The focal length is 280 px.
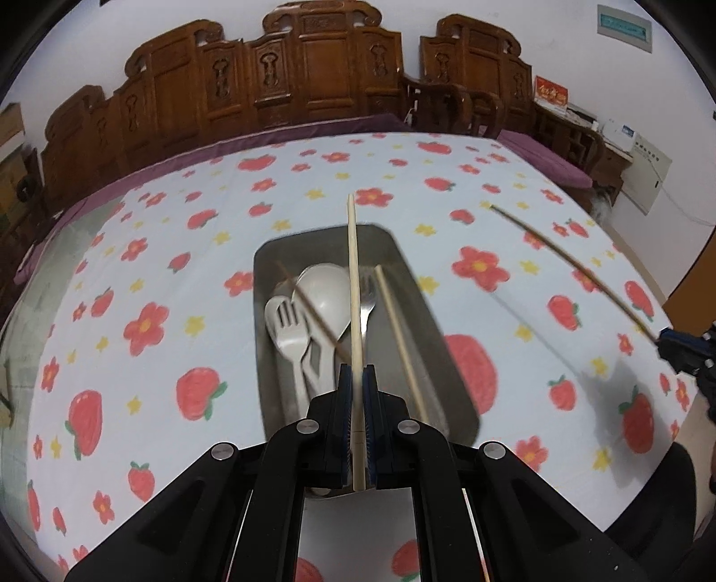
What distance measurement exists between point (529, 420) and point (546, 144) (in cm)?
154.7

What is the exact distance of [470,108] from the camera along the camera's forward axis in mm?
596

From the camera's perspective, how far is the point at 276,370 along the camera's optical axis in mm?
206

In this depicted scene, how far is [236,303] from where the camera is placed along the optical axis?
25.8 centimetres

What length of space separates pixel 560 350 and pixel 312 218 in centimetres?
33.1

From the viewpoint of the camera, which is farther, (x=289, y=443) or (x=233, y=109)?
(x=233, y=109)

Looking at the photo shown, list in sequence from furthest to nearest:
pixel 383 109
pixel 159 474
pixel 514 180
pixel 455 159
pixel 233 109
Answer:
pixel 383 109, pixel 233 109, pixel 455 159, pixel 514 180, pixel 159 474

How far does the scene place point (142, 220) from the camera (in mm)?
376

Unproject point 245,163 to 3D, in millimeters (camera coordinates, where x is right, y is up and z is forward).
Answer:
(-230, 290, 478)

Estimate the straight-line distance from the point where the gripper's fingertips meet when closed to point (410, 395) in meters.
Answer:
0.089

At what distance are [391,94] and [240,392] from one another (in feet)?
4.296

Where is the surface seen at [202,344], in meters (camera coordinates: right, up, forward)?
(-0.146, -0.038, 0.228)

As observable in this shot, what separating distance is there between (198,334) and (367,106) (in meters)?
1.208

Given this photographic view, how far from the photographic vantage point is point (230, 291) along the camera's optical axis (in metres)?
0.267

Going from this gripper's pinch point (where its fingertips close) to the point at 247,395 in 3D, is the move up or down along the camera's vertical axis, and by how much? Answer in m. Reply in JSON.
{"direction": "down", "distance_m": 0.038}

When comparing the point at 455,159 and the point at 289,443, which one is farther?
the point at 455,159

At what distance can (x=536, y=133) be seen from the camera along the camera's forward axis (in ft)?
3.529

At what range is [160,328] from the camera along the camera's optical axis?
23.7cm

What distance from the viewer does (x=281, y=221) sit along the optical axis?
0.340m

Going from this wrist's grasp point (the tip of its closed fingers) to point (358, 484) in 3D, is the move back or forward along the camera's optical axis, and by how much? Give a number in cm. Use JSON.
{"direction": "back", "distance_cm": 2.7}

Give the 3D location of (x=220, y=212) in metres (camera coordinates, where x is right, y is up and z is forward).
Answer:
(-0.208, 0.140, 0.364)

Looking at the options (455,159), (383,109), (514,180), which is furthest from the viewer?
(383,109)

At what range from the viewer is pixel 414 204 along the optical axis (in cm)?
36.4

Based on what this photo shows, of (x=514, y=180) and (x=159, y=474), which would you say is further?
(x=514, y=180)

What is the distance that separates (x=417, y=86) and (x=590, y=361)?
1.072 metres

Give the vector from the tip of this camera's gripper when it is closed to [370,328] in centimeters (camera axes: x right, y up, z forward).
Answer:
(1.1, 1.4, 10.7)

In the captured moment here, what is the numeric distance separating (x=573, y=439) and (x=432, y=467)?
0.704 feet
